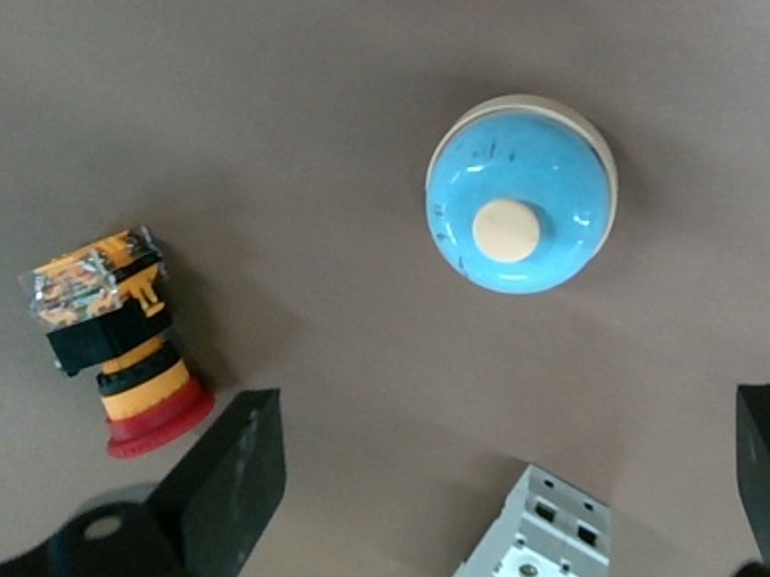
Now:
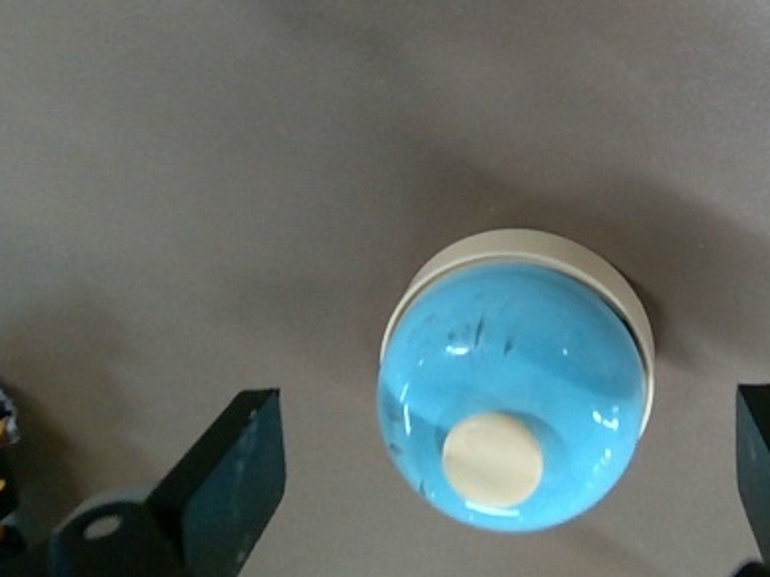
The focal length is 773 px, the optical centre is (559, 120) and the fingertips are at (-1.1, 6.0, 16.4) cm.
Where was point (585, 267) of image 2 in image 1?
[568, 116]
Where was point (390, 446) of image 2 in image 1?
[438, 236]
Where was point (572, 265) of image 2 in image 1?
[558, 113]
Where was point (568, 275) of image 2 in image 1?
[555, 119]
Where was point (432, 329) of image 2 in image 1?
[461, 152]
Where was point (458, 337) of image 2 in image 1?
[479, 154]
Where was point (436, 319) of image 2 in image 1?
[463, 146]
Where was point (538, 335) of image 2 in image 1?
[534, 154]
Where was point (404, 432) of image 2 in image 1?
[446, 222]
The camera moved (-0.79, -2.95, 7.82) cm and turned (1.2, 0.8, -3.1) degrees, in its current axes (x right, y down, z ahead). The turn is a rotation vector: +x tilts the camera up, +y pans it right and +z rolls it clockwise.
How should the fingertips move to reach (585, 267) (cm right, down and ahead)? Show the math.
In image 1: (568, 116)
Lens distortion: small
Without the rotation = (568, 116) rotated by (-1.2, -0.8, 3.1) degrees = (557, 132)
Shift in y = 132 - 267 = -135 px
Pixels from centre = 132 - 120 = 12 px
Depth = (focal length * move down - pixels from centre * move ahead) / shift = (773 * (-2.95) - 12 * 7.82) / (-135) = (-2280.35 - 93.84) / (-135) = -2374.19 / (-135) = 17.6 cm
Right of the camera = (x - centre x) * depth / focal length = (585 - 559) * 17.6 / 773 = 0.6 cm
Down from the camera = (y - centre y) * depth / focal length = (267 - 120) * 17.6 / 773 = 3.3 cm
Offset = (right, down, depth) - fingertips = (0.6, 3.3, 17.6) - (-1.1, 6.0, 16.4) = (1.7, -2.7, 1.2) cm
If I closed now, would that point be between the fingertips? no
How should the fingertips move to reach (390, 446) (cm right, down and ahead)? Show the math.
In image 1: (438, 236)
Lens distortion: small
Without the rotation = (438, 236) rotated by (-1.2, -0.8, 3.1) degrees = (420, 246)
Shift in y = 246 - 446 = -200 px
Pixels from centre = 246 - 120 = 126 px
Depth = (focal length * move down - pixels from centre * move ahead) / shift = (773 * (-2.95) - 126 * 7.82) / (-200) = (-2280.35 - 985.32) / (-200) = -3265.67 / (-200) = 16.3 cm
Right of the camera = (x - centre x) * depth / focal length = (390 - 559) * 16.3 / 773 = -3.6 cm
Down from the camera = (y - centre y) * depth / focal length = (446 - 120) * 16.3 / 773 = 6.9 cm
Offset = (right, down, depth) - fingertips = (-3.6, 6.9, 16.3) - (-1.1, 6.0, 16.4) = (-2.5, 0.9, -0.1) cm
If I closed now, would that point be between the fingertips? maybe
